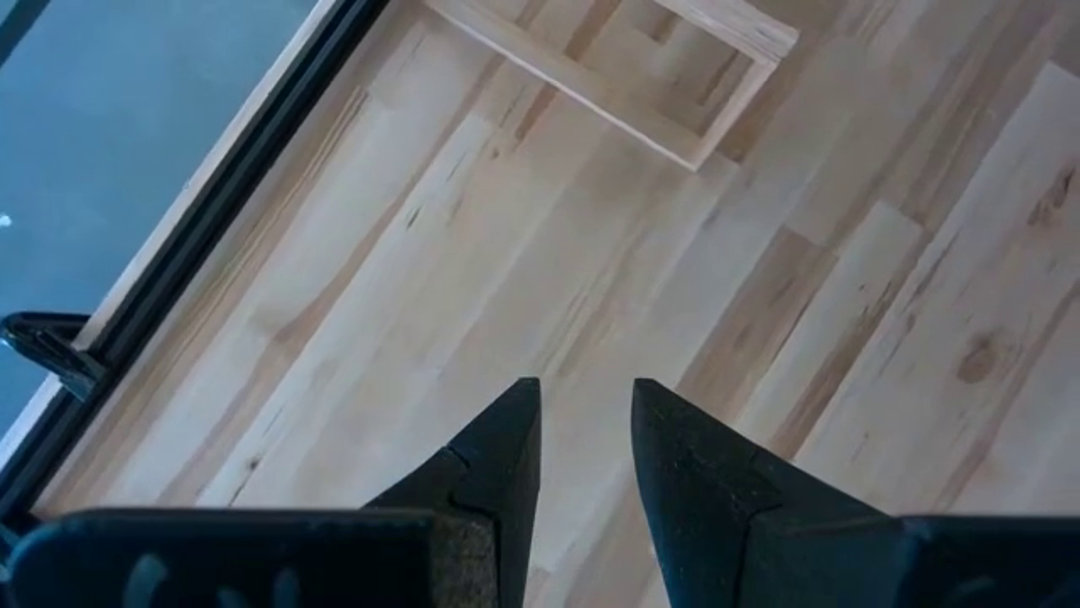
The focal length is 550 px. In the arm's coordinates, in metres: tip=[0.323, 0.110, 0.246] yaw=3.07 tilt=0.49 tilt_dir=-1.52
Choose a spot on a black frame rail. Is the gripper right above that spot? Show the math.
Black frame rail: at (118, 345)
Where the gripper would land: (586, 390)
Gap right in the picture ≈ -0.316 m
Gap up in the picture ≈ 0.030 m
Picture right, in the arm's axes = (cos(yaw), sin(yaw)) = (cos(3.07), sin(3.07)) = (-0.997, 0.072)
Picture up, in the arm's axes = (-sin(yaw), cos(yaw)) = (-0.072, -0.997)
Move = gap right · picture right + gap up · picture up = -0.316 · (-0.997, 0.072) + 0.030 · (-0.072, -0.997) = (0.313, -0.053) m
Target = tip + move = (0.323, 0.110) + (0.313, -0.053) = (0.636, 0.057) m
Length of the move = √(0.313² + (-0.053)²) = 0.317 m
Lined up (within 0.02 m)? 0.317 ≥ 0.02, so no
